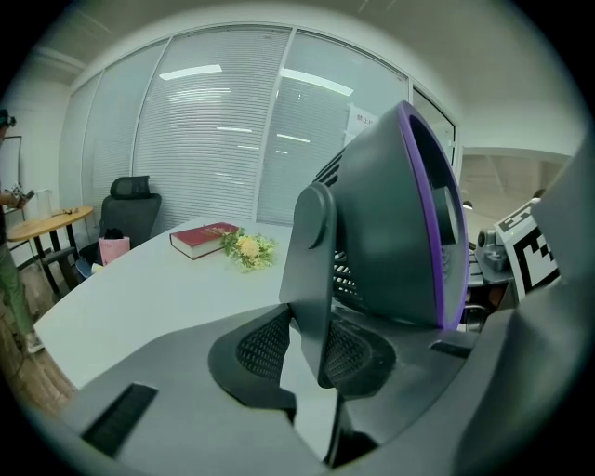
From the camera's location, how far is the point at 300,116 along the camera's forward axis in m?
0.771

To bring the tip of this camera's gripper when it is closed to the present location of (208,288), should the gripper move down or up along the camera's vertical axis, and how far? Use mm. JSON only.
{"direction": "down", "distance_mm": 77}

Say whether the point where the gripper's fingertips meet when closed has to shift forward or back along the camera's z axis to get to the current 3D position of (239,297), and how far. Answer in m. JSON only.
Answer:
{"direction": "forward", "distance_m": 0.204}

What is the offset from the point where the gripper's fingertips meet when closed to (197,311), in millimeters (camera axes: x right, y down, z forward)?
(-222, 104, 130)

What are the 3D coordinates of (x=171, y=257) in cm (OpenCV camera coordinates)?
(-43.4, 6.9, 38.0)

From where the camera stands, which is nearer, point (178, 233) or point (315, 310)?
point (315, 310)

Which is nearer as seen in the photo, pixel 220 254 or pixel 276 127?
pixel 220 254

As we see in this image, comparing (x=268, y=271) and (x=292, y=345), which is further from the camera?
(x=268, y=271)

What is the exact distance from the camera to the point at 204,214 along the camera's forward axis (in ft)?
2.916

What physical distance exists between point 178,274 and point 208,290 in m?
0.122

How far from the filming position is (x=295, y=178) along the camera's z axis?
0.915 m

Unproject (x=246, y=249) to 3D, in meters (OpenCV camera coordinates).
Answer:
(-0.165, 0.038, 0.430)

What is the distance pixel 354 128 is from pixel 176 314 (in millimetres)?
1321

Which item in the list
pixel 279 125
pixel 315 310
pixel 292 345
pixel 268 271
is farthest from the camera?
pixel 279 125

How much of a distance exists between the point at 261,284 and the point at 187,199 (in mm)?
924

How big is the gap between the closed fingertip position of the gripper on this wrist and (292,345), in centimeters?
18.6

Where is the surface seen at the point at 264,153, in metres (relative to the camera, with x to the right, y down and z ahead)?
(-0.221, -0.544, 0.817)

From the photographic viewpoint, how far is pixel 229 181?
84.7 centimetres

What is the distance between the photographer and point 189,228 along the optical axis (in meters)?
0.629

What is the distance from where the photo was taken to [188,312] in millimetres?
229

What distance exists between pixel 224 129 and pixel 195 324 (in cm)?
105.8

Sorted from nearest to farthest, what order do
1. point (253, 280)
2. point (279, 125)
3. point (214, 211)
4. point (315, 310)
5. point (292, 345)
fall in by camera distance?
point (315, 310), point (292, 345), point (253, 280), point (279, 125), point (214, 211)

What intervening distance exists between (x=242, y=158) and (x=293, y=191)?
0.407 metres

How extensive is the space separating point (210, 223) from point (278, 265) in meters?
0.566

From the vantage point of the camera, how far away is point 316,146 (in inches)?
33.80

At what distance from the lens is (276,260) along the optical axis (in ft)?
1.690

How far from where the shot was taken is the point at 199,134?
2.291 ft
